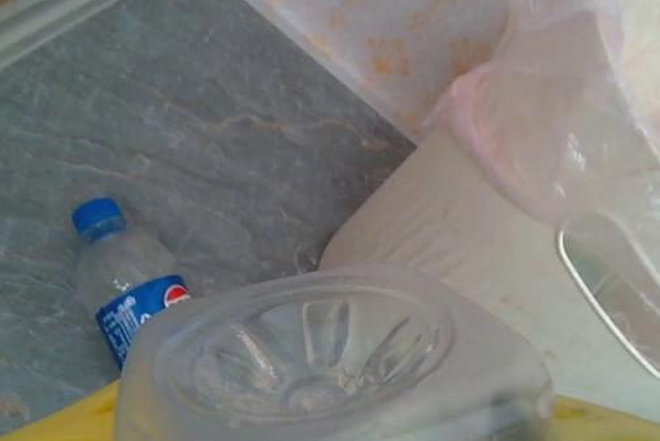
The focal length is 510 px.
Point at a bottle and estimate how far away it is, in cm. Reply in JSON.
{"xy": [127, 279], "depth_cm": 31.1}
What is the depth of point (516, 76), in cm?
24.1
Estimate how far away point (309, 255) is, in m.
0.453
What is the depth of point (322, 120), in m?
0.536
